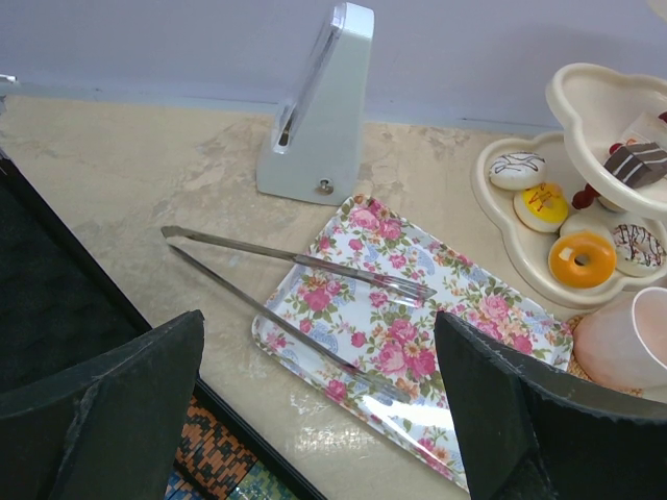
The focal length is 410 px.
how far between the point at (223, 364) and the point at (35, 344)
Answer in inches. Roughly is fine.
6
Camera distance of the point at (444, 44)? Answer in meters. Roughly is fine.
0.50
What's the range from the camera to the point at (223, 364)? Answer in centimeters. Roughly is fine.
37
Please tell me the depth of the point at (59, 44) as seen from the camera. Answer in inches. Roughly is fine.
18
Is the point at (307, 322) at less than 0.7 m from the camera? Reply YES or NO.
YES.
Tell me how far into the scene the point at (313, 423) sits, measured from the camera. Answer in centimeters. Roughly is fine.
36
